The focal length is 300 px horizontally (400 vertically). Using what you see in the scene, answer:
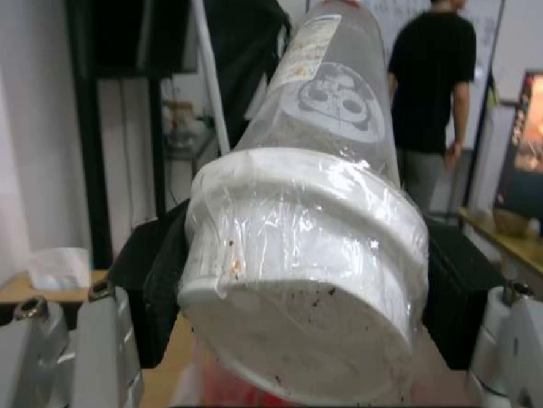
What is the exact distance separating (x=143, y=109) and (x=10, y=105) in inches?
22.14

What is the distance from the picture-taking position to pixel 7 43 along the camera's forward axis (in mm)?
575

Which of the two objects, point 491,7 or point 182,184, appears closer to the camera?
point 182,184

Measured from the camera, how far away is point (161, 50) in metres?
0.927

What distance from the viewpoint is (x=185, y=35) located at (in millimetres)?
1146

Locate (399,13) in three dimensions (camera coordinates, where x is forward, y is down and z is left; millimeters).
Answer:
(2220, -1081, -970)

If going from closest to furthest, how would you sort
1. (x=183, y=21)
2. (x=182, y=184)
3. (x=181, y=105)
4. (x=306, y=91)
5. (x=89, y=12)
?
(x=306, y=91) < (x=89, y=12) < (x=183, y=21) < (x=182, y=184) < (x=181, y=105)

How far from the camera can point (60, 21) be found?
28.12 inches

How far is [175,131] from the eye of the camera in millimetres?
1804

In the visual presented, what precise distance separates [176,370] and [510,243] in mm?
1221

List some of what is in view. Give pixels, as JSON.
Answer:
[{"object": "clear white-lidded cup", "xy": [314, 226]}]

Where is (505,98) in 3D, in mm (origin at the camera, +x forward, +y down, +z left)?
(2506, -672, -1990)

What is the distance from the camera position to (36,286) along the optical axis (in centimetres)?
60.5

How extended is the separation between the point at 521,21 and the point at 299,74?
10.448ft

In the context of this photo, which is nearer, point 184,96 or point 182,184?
point 182,184

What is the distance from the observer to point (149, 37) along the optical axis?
2.732 feet

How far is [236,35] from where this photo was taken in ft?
3.549

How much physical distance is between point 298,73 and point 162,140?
124.4 centimetres
